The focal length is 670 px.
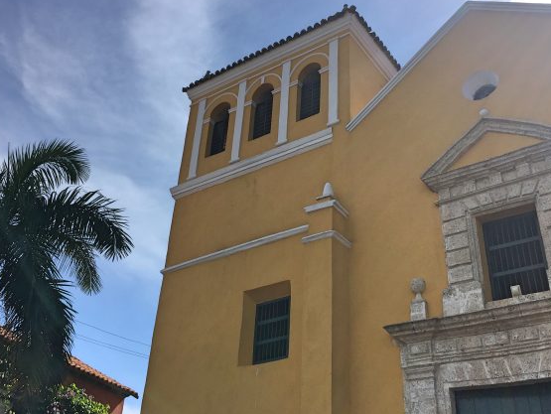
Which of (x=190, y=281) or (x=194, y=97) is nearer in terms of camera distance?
(x=190, y=281)

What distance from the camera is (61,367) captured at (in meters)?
10.4

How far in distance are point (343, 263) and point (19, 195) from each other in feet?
17.2

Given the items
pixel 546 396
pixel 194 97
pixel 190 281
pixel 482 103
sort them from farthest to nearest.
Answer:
pixel 194 97 → pixel 190 281 → pixel 482 103 → pixel 546 396

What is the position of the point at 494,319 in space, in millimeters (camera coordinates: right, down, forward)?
(2678, 1369, 8222)

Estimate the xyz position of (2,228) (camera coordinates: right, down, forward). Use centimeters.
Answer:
(-414, 33, 1013)

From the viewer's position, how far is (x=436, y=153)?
10.2m

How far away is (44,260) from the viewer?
10315 millimetres

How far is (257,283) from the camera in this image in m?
11.0

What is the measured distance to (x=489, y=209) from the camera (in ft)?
30.0

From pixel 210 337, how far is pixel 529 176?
556cm

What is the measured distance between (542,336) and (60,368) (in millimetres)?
6995

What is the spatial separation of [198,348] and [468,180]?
16.8ft

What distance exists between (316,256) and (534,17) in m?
4.99

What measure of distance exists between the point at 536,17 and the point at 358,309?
524 centimetres

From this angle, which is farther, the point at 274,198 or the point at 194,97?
the point at 194,97

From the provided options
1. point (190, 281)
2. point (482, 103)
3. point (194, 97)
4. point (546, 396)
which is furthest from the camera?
point (194, 97)

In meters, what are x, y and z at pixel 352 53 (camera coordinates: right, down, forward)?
(1.48, -2.94, 12.79)

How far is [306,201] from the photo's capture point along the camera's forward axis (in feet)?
37.3

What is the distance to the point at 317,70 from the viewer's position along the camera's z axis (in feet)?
43.3

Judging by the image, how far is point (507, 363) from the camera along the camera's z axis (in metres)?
8.07

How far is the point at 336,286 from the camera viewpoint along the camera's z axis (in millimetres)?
9766

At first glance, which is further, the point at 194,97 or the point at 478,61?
the point at 194,97
